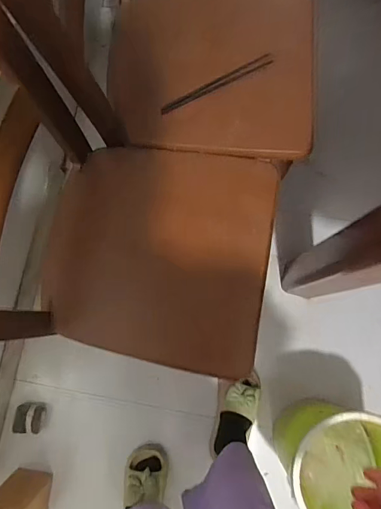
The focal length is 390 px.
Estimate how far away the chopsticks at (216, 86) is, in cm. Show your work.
Opposite edges: (160, 110), (273, 56)
Actual size ~ 24.1 cm
Apparent size = sqrt((273 - 160)**2 + (110 - 56)**2) = 125 px
Distance = focal length * actual size / apparent size = 390 * 24.1 / 125 = 75.2 cm
